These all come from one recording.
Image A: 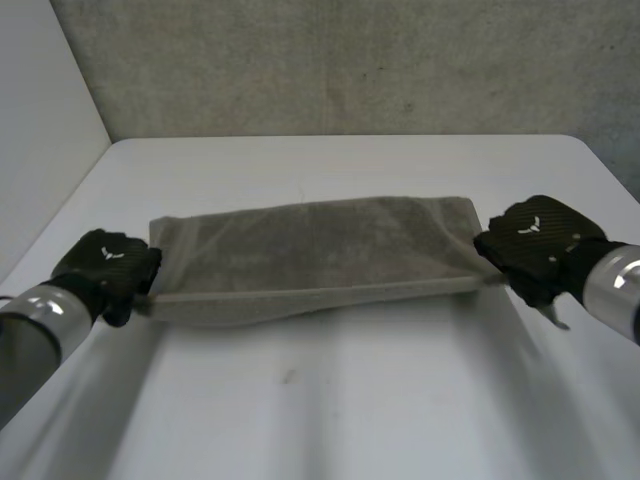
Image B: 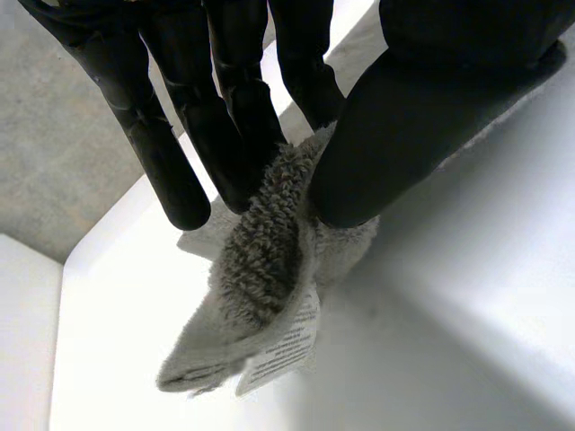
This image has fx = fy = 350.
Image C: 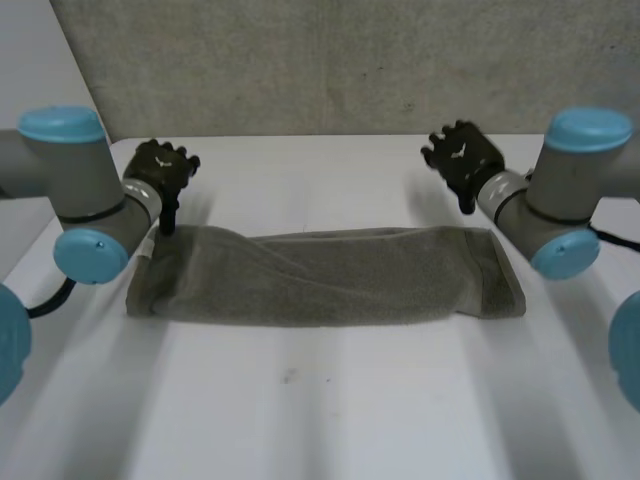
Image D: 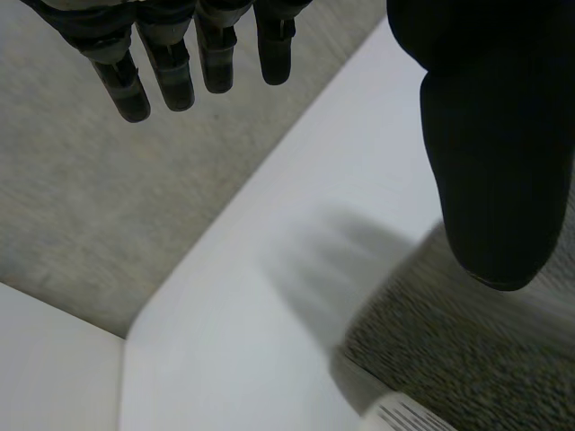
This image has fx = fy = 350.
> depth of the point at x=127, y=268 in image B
0.483 m, roughly.
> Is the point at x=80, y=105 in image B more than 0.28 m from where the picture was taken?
yes
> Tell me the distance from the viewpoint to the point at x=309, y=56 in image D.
About 0.541 m from the camera.
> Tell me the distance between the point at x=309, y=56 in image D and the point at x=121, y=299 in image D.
0.476 m
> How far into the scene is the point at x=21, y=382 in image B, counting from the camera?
0.391 m, roughly.
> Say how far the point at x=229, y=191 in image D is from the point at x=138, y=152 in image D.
That's roughly 0.143 m.
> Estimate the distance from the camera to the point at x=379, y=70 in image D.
About 0.453 m.
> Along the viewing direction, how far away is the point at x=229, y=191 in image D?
I'd say 0.557 m.
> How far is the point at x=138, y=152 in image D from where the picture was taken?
Roughly 0.494 m from the viewpoint.
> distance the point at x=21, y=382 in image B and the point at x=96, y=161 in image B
Approximately 0.393 m.
